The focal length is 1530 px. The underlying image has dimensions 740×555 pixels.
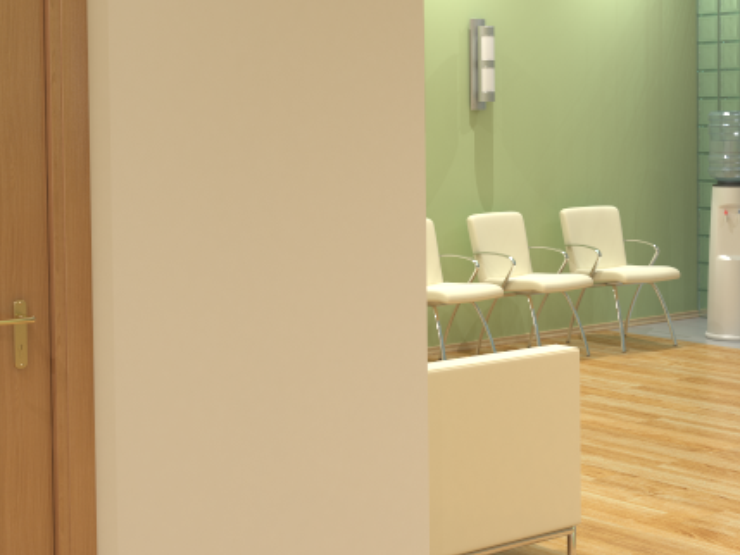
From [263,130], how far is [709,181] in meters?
7.80

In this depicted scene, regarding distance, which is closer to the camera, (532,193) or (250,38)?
(250,38)

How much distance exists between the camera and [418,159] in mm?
4138

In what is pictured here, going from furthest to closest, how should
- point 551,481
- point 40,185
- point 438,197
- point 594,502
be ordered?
point 438,197
point 594,502
point 551,481
point 40,185

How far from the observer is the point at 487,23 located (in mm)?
9812

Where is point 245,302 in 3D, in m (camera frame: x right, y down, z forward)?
(-0.31, 0.06, 3.82)

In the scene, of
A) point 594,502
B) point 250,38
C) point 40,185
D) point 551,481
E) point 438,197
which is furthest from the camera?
point 438,197

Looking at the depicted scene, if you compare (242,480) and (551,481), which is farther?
(551,481)

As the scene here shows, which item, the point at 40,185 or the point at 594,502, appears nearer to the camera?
the point at 40,185

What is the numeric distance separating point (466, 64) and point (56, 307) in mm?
6546

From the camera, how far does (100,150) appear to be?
353 centimetres

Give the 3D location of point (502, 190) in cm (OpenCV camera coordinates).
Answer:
(87, -57, 1001)

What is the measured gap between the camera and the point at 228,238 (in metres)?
3.77

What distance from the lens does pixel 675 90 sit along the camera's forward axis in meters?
11.0

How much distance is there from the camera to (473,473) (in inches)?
195

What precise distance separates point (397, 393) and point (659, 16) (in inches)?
287

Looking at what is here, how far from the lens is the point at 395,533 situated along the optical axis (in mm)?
4193

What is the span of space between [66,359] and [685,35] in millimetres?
8322

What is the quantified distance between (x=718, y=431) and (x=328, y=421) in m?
3.83

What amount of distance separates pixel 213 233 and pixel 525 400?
167cm

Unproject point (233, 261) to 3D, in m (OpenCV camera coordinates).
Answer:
(-0.34, -0.04, 3.79)

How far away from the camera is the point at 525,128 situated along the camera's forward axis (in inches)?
397

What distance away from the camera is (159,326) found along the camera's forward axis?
367cm
